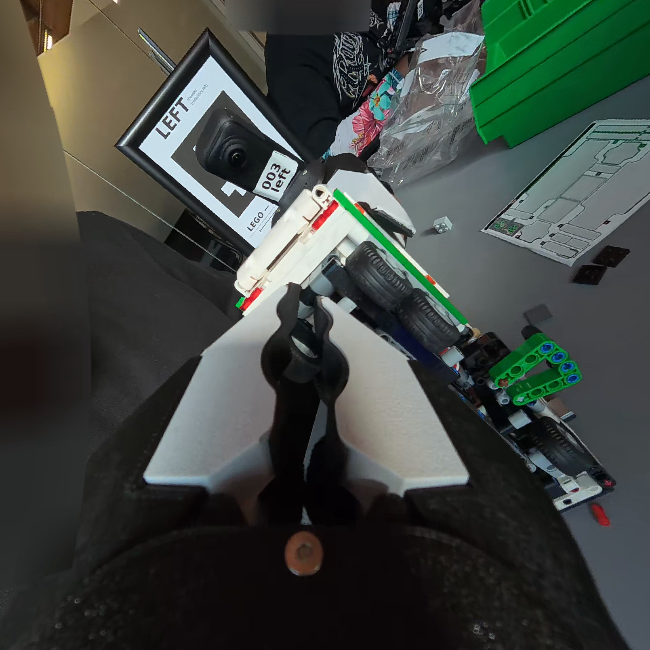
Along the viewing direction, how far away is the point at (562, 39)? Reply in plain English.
Somewhere near 32.2 centimetres.
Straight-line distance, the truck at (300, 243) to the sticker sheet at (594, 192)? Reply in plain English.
The distance is about 31.0 centimetres.
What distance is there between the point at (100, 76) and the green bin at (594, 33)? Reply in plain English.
It comes to 237.9 centimetres.
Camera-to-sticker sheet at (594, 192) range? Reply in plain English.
It's roughly 31.3 centimetres from the lens.
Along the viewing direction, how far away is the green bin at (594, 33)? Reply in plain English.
The depth is 31.5 centimetres.
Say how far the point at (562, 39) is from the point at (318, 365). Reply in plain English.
Roughly 40.3 centimetres in a straight line.
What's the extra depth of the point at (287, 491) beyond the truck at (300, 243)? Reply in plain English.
Around 19.5 centimetres, I think.
